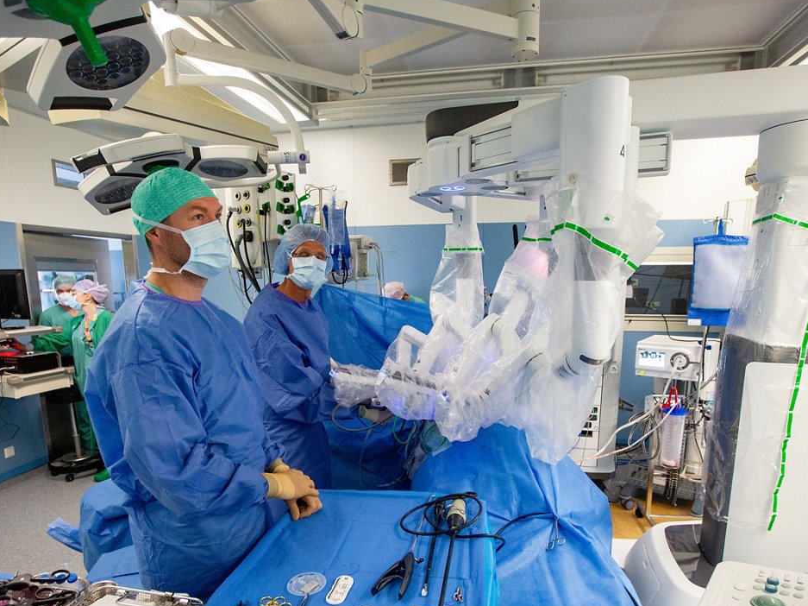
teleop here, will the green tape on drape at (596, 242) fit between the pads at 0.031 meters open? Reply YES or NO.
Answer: YES
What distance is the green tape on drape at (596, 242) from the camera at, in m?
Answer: Estimated at 1.31 meters.
